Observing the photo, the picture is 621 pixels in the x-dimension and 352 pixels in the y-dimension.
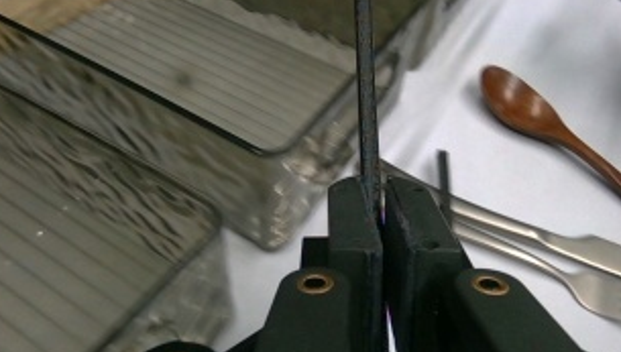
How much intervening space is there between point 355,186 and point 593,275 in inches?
7.51

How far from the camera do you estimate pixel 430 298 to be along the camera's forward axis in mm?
77

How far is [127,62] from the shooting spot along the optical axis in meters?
0.316

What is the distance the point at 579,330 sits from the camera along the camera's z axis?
20.9 cm

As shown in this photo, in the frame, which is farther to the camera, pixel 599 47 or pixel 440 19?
pixel 599 47

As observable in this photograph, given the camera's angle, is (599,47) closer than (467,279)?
No

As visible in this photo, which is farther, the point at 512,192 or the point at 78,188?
the point at 512,192

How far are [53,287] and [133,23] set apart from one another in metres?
0.215

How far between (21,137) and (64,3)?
173 millimetres

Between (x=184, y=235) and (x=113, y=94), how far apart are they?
0.238 feet

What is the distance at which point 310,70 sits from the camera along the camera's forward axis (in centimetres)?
31.8

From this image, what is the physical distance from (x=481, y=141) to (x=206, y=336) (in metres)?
0.205

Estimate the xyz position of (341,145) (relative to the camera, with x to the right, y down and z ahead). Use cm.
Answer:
(1.6, -1.6, 23.4)

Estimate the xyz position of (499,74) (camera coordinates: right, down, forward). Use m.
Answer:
(0.130, -0.070, 0.298)

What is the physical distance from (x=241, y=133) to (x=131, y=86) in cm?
9.4

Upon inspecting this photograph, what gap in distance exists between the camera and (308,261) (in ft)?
0.279

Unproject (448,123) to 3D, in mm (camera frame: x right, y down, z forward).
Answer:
(94, -36, 294)

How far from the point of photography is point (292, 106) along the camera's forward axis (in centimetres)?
29.4

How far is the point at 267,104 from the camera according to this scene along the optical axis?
29.5 centimetres

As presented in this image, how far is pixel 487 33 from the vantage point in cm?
36.2

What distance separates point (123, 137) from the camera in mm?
228

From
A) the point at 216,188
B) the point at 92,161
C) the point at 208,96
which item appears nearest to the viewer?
the point at 92,161

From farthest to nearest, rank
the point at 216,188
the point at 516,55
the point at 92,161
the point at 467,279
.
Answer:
the point at 516,55
the point at 216,188
the point at 92,161
the point at 467,279
